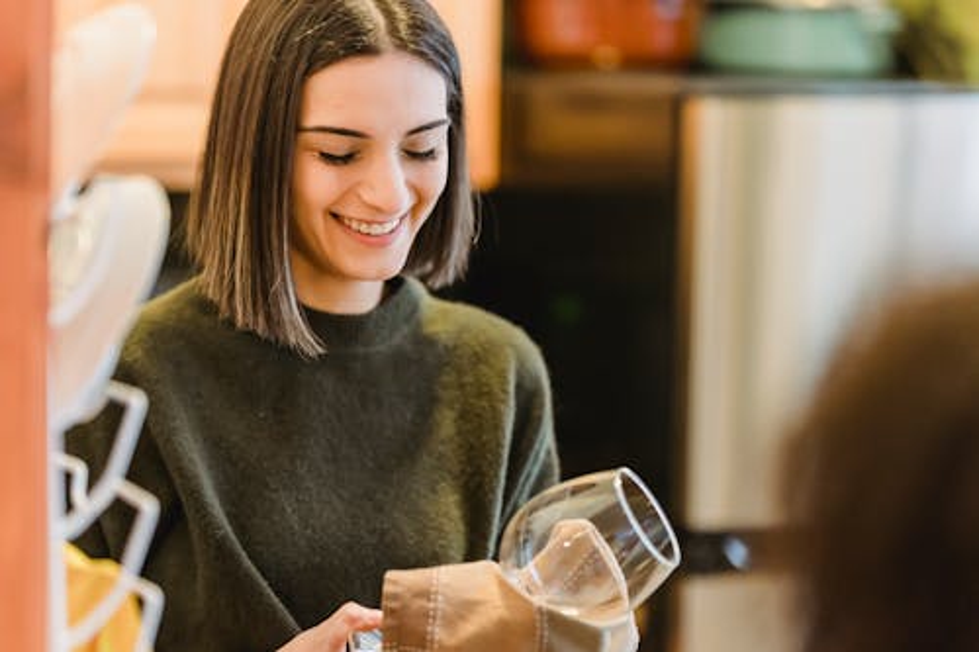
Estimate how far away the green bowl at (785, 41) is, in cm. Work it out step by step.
Opposite edges: (698, 41), (892, 41)
Real size ~ 25.9 cm
Size in pixels = 892 - 698 = 194 px
Focal length ~ 2260 px
Distance from the camera = focal length * real size / size in pixels = 2260 * 25.9 / 194 = 301.7 cm
